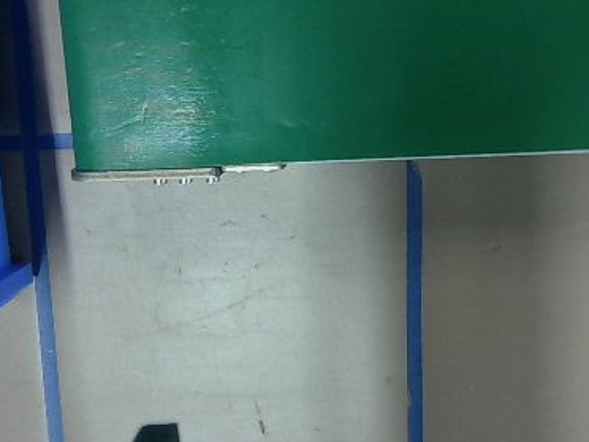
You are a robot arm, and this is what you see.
lens-to-point (320, 314) distance (meters)	0.481
point (135, 388) depth from viewpoint (meters)	0.502
est. distance point (524, 13) to point (580, 268) (meters)	0.180
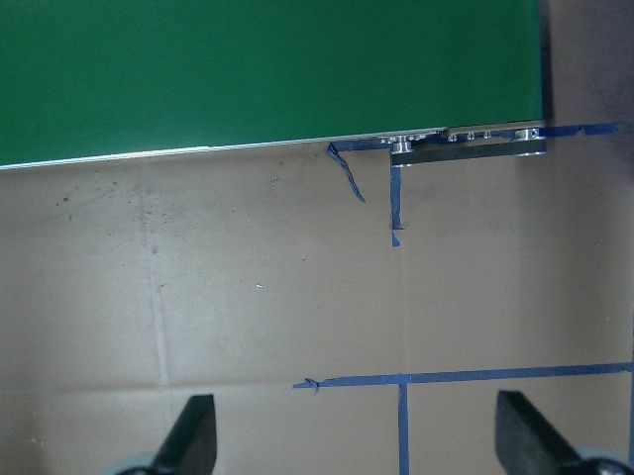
lens-to-point (122, 41) distance (meters)	0.374
point (405, 318) depth from viewpoint (meters)	0.467
est. distance point (62, 417) to point (421, 425) (meters)	0.380
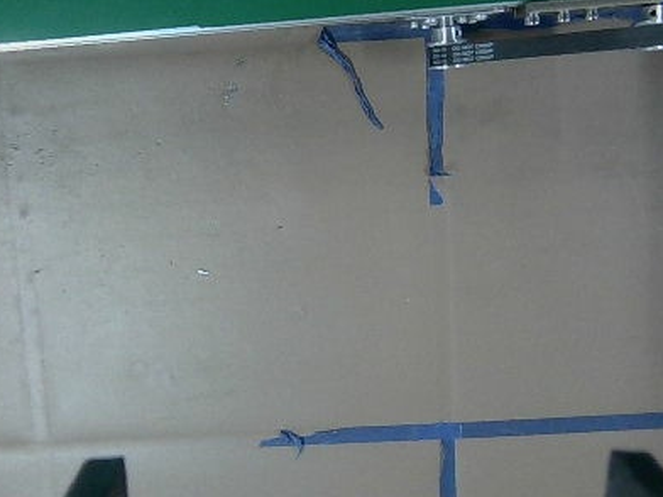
lens-to-point (516, 438) distance (meters)	0.488
point (173, 159) depth from viewpoint (meters)	0.454
est. distance point (516, 438) to point (173, 159) (meters)	0.265
